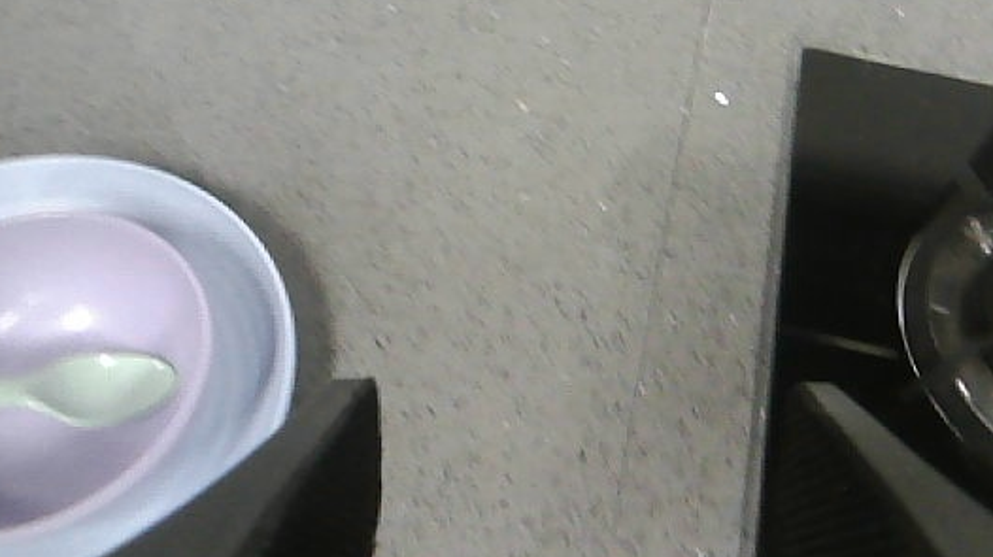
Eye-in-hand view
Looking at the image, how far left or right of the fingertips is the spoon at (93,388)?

Just about 8.0 in to the left.

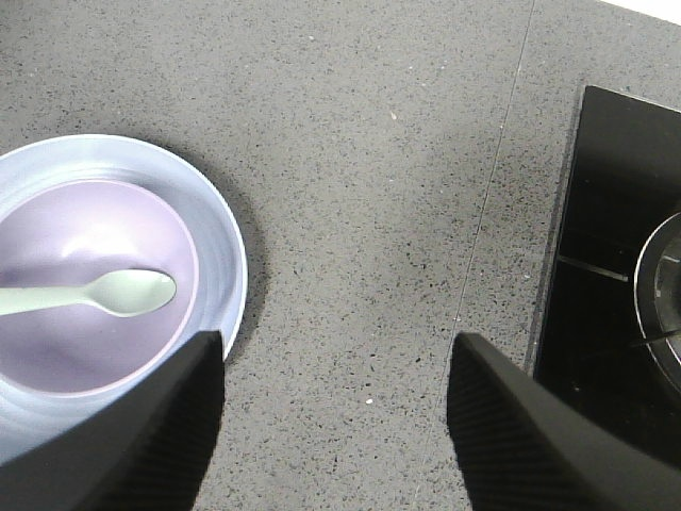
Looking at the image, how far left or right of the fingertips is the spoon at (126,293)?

Just about 5.6 in to the left.

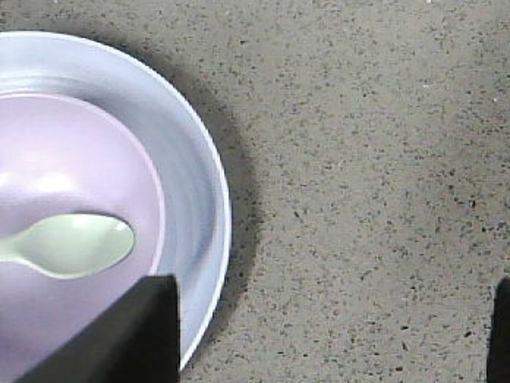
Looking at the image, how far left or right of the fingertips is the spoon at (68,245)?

Just about 5.2 in to the left.

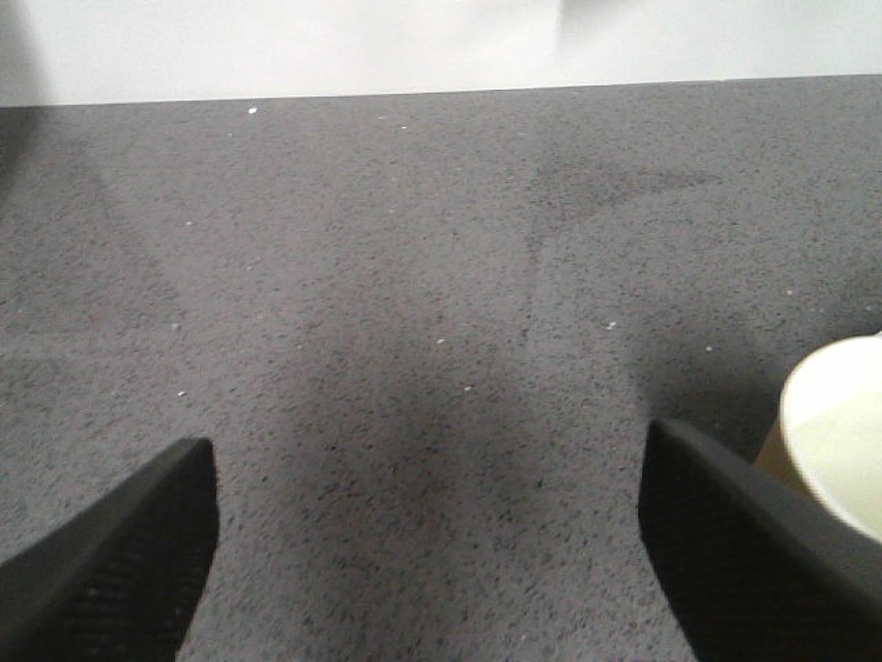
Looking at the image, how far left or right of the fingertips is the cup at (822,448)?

Just about 6.3 in to the right.

